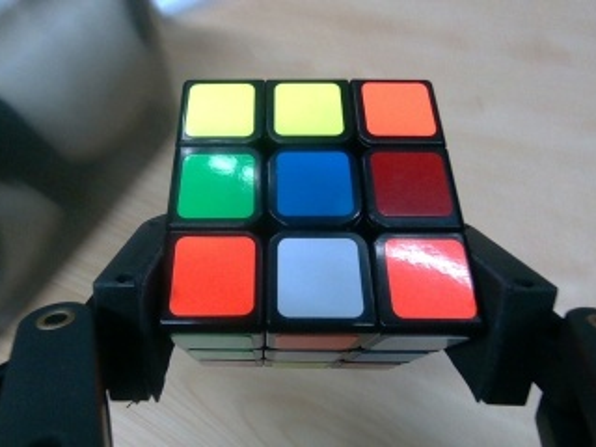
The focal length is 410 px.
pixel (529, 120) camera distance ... 10.7 inches
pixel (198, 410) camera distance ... 7.2 inches
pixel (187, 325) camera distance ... 2.8 inches
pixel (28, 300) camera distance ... 8.4 inches
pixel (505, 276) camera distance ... 2.9 inches
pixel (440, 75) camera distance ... 11.7 inches
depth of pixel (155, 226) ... 3.4 inches
